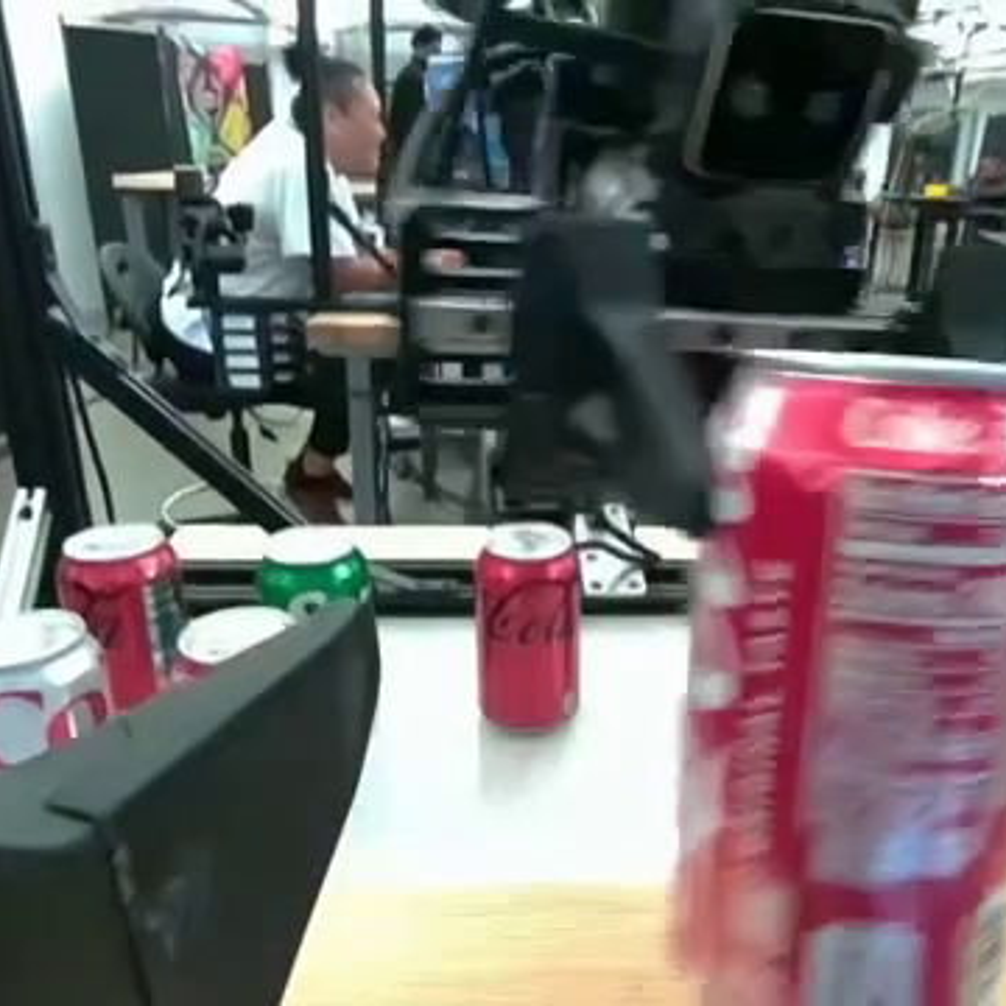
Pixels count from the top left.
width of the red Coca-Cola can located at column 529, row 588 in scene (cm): 6.2
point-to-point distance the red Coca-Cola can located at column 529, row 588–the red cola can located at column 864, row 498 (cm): 43.9
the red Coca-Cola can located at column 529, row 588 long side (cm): 13.1
